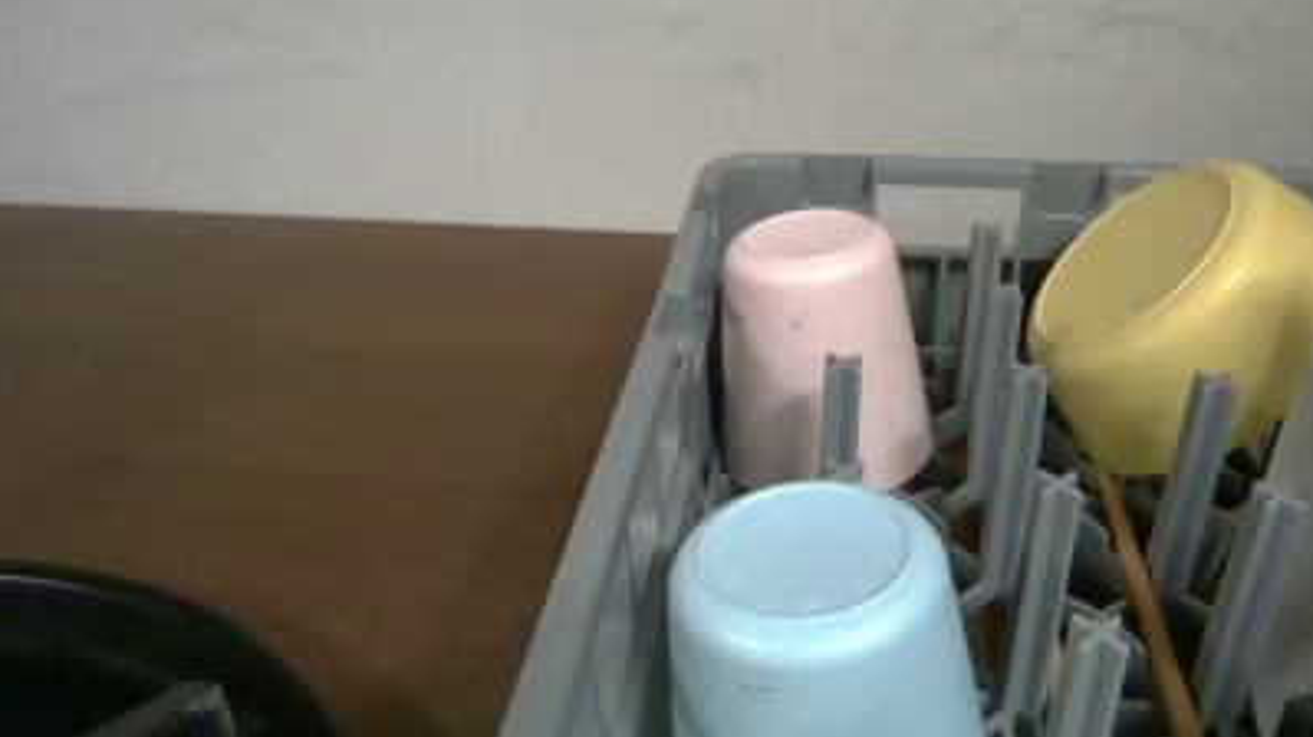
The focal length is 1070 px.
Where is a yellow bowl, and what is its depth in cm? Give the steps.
Pixel: (1206, 278)
Edges: (1094, 458), (1272, 178)
Size in the image = √((1272 − 1094)² + (458 − 178)²) = 332 px
Physical size ≈ 10.8 cm
Depth = focal length × physical size / size in the image = 1070 × 10.8 / 332 = 34.8 cm
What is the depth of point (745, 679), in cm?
20.2
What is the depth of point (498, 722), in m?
0.315
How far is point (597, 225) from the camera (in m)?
0.644
